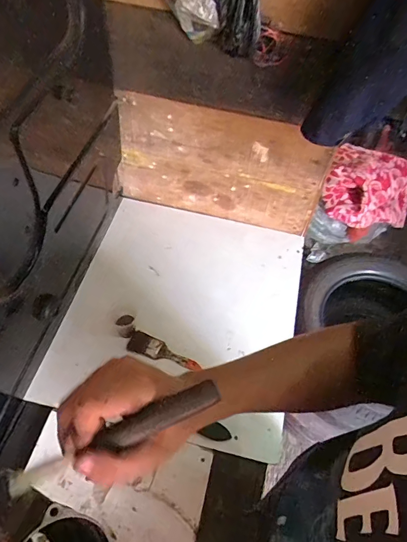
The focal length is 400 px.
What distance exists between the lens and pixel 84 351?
0.95 metres

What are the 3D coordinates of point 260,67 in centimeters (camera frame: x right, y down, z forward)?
(11.3, -40.5, 78.6)

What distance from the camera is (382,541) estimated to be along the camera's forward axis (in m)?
0.25

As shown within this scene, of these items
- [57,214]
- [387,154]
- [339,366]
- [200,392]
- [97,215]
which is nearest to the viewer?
[200,392]

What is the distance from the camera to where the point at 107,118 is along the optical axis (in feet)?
3.21

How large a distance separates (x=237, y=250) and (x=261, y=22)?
0.56 m

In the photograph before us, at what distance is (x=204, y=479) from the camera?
0.79 metres

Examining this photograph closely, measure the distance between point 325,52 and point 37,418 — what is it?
915 mm

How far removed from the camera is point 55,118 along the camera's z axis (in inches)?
39.79

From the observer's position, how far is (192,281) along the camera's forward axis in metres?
1.05

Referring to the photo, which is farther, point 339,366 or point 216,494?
point 216,494

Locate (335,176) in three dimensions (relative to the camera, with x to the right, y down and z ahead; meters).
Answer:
(0.591, -0.423, 1.766)

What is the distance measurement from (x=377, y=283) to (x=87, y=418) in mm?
1225

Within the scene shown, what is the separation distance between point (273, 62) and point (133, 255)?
579 mm

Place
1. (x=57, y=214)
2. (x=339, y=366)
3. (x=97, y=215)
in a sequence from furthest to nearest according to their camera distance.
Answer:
1. (x=97, y=215)
2. (x=57, y=214)
3. (x=339, y=366)

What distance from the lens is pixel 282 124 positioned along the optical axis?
88.3 centimetres

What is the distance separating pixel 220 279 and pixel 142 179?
0.36 m

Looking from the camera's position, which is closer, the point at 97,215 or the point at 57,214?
the point at 57,214

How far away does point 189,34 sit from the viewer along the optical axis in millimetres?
768

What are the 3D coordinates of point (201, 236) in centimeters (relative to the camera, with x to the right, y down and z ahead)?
(-0.5, -9.8, 111.7)

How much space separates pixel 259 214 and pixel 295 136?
280 mm

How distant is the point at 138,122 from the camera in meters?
0.98

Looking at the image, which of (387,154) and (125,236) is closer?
(125,236)
